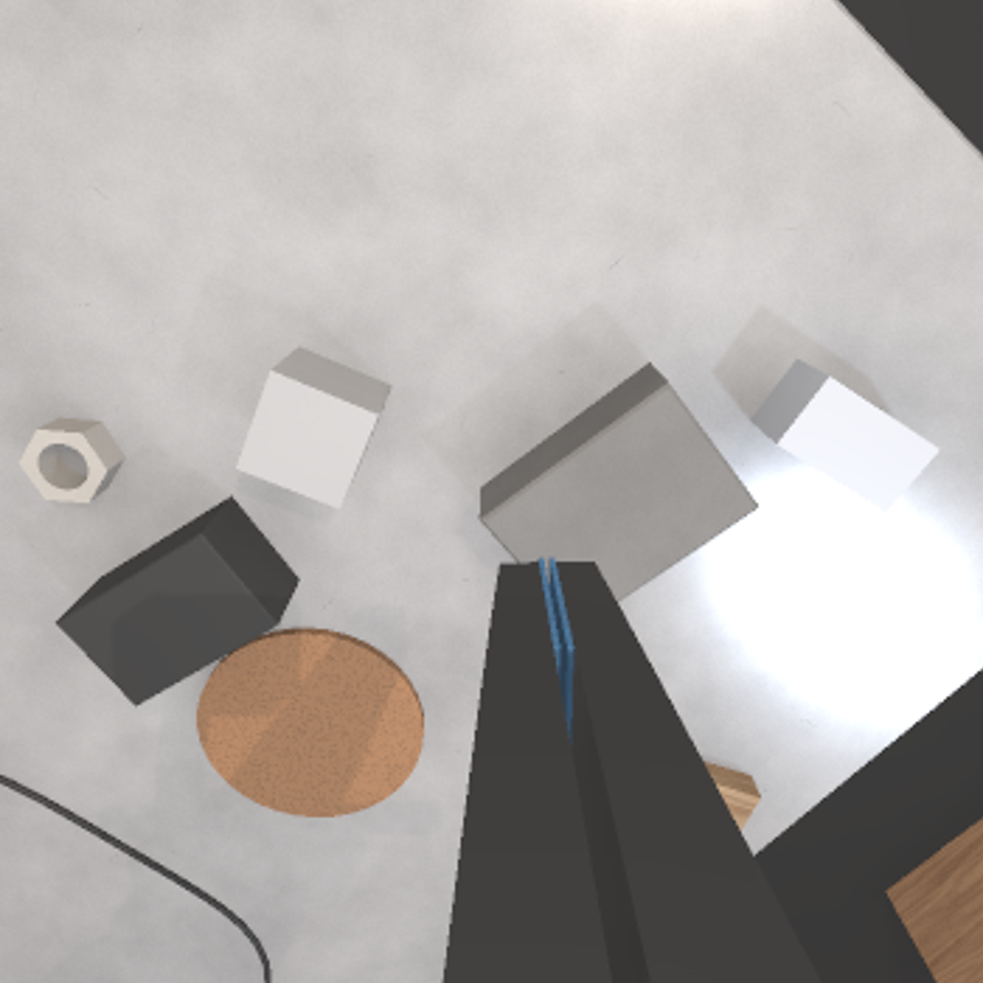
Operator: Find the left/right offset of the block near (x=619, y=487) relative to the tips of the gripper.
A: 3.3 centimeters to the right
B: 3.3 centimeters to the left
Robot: A
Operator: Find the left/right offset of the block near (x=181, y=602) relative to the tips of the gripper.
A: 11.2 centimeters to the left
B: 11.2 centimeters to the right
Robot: A
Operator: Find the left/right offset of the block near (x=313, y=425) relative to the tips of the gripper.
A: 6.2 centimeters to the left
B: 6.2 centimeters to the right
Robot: A
